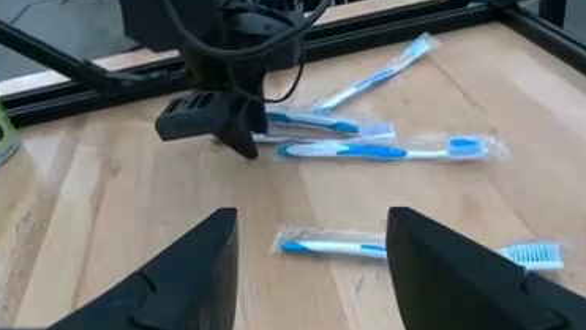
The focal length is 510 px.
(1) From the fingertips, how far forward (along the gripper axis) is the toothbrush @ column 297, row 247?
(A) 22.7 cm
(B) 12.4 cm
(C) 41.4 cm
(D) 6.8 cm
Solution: (A)
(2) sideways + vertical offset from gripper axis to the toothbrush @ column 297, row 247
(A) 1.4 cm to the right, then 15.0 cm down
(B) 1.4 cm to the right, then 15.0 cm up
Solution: (A)
